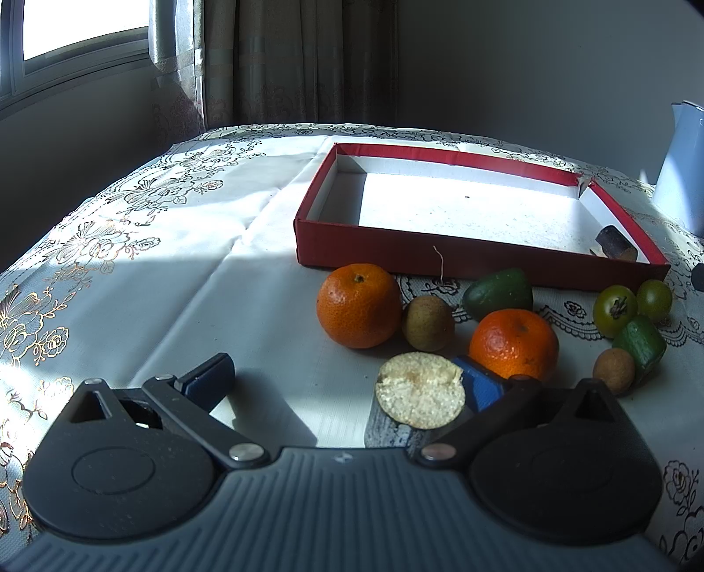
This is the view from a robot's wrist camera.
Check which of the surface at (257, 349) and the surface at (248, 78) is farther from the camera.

The surface at (248, 78)

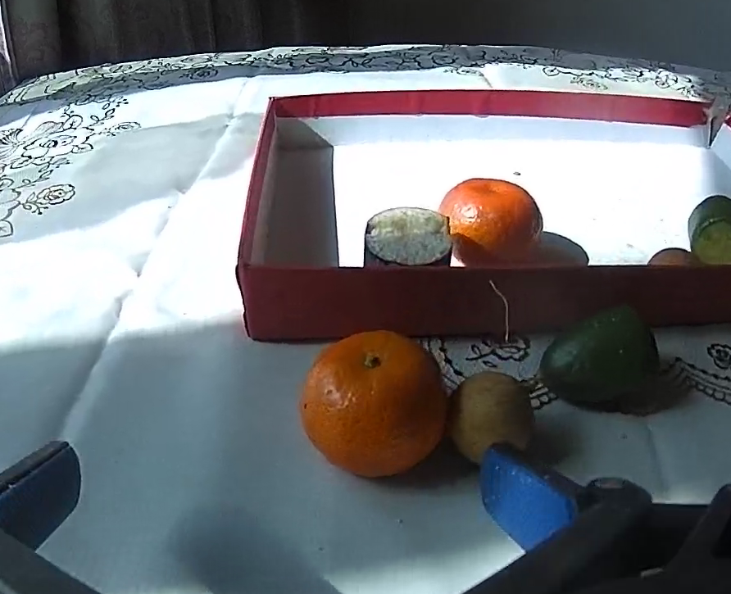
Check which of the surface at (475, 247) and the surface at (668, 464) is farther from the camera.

The surface at (475, 247)

